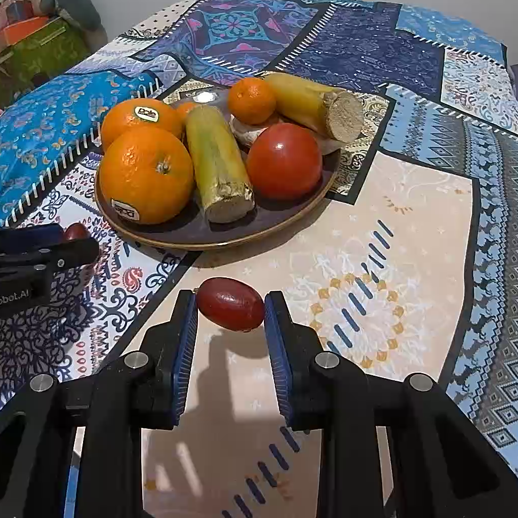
Edge to edge, the round red tomato @ (285, 163) spans 5 centimetres.
Measured from the camera, the plate is 20 centimetres away.
The picture puts the patterned patchwork cloth @ (423, 264) at a depth of 17 centimetres.
The range from the camera to the round red tomato @ (285, 163) is 18 centimetres.
